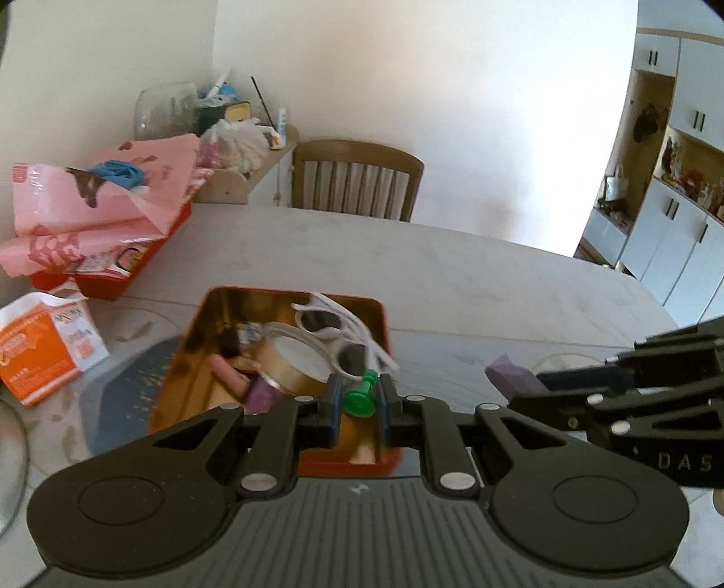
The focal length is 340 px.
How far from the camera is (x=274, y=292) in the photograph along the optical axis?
0.34 metres

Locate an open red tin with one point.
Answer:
(385, 317)

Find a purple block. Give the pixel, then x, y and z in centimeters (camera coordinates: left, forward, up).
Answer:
(512, 378), at (-7.6, 15.2, -3.8)

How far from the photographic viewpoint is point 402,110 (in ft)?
3.43

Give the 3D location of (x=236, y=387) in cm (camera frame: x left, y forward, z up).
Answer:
(11.2, 29.1, -8.0)

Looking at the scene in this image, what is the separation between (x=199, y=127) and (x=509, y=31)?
1.08 m

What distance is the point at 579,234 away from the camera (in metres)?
1.31

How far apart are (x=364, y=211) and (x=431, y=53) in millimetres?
642

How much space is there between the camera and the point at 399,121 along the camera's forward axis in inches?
42.27

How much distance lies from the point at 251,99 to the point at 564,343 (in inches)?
45.23

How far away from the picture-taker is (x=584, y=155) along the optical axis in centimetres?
108.3

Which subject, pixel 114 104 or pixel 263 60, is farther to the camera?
pixel 263 60

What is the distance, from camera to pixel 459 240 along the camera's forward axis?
623 millimetres

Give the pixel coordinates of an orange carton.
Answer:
(43,348)

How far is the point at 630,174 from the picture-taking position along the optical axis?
2213 millimetres

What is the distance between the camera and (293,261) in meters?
0.50

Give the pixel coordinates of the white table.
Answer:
[453,281]

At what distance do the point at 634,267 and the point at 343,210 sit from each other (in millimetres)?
2372

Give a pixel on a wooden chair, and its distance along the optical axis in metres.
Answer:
[358, 181], 1.167 metres

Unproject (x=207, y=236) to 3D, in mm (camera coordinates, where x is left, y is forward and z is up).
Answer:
(255, 531, 111)

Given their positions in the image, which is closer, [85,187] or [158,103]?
[85,187]

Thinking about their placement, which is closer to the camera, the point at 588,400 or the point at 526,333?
the point at 588,400
